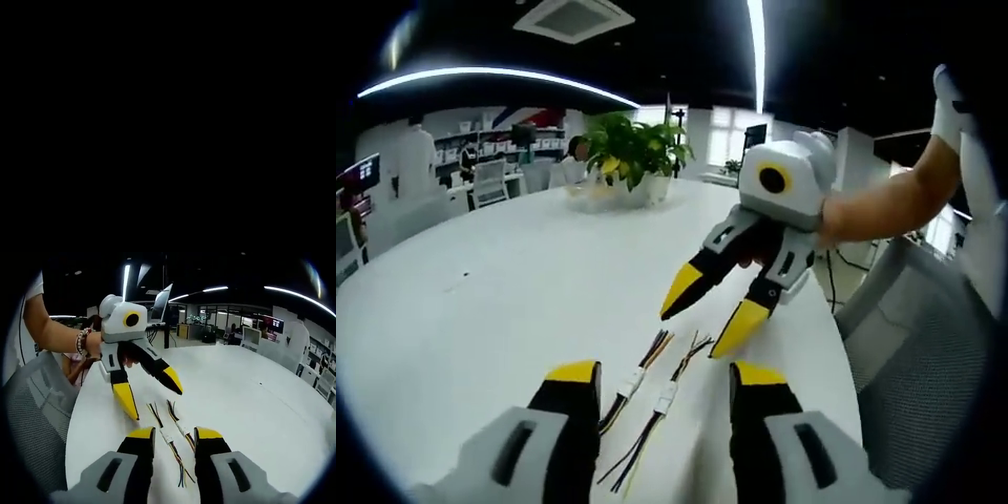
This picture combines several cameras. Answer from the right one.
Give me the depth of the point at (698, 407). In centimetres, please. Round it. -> 16 cm
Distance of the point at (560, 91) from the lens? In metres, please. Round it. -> 3.78 m
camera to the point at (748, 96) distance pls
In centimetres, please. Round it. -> 366 cm
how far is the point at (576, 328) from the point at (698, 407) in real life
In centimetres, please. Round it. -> 15 cm
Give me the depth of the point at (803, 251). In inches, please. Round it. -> 6 in
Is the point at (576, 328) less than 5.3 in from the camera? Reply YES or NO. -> NO
